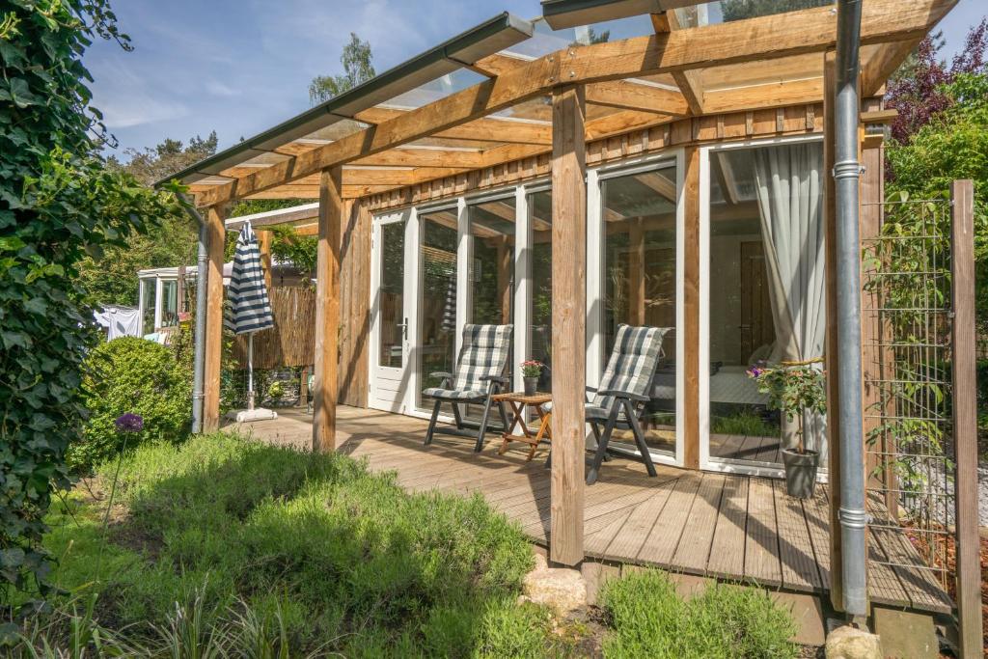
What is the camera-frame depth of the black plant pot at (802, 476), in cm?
364.5
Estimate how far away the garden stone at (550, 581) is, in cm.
263.3
